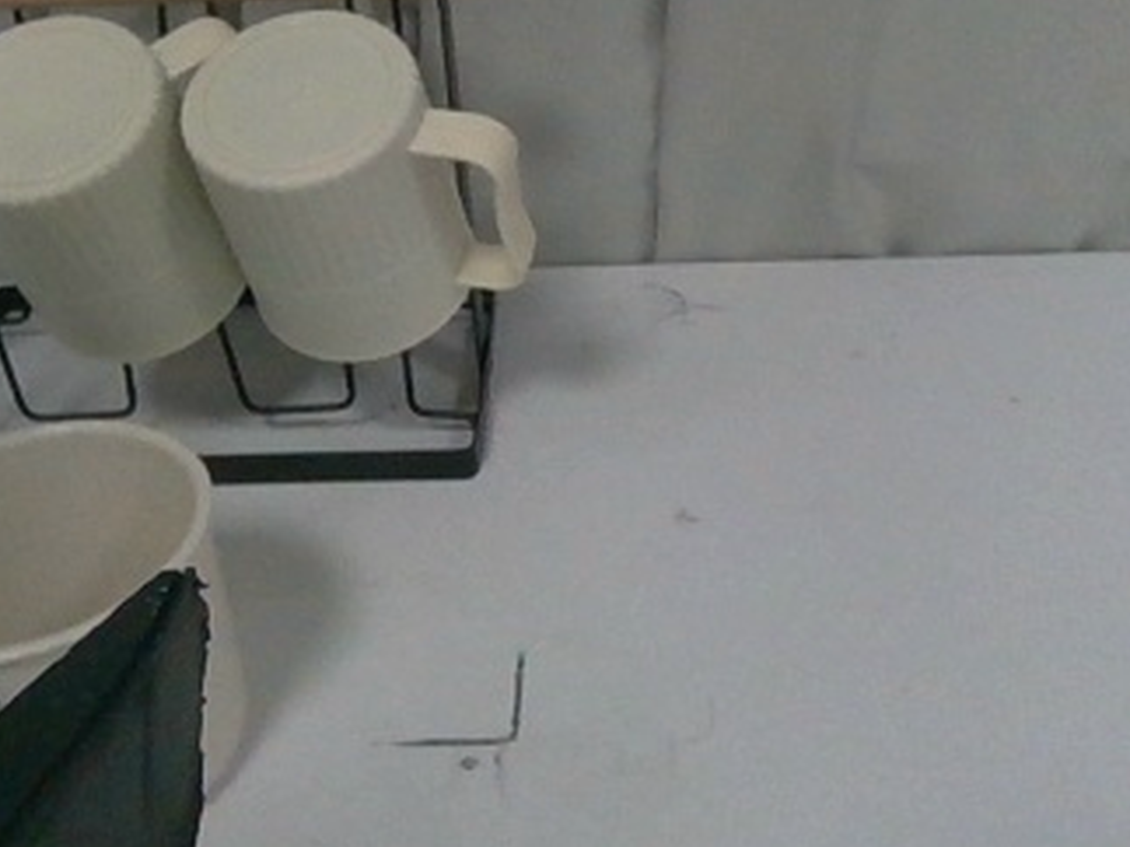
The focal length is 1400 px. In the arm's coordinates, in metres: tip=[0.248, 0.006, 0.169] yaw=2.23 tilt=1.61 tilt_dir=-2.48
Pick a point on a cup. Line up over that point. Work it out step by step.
Cup: at (316, 141)
Spot straight below the gripper: below the picture
Error right in the picture ≈ -0.098 m
Error up in the picture ≈ 0.308 m
Picture right, in the arm's axes = (cos(yaw), sin(yaw)) = (cos(2.23), sin(2.23)) = (-0.612, 0.790)
Picture up, in the arm's axes = (-sin(yaw), cos(yaw)) = (-0.790, -0.612)
Move = error right × picture right + error up × picture up = -0.098 × (-0.612, 0.790) + 0.308 × (-0.790, -0.612) = (-0.183, -0.266) m
Goal = tip + move = (0.248, 0.006) + (-0.183, -0.266) = (0.065, -0.260) m
Distance to move = √((-0.183)² + (-0.266)²) = 0.323 m
Lined up to begin with (within 0.02 m)? 0.323 ≥ 0.02, so no
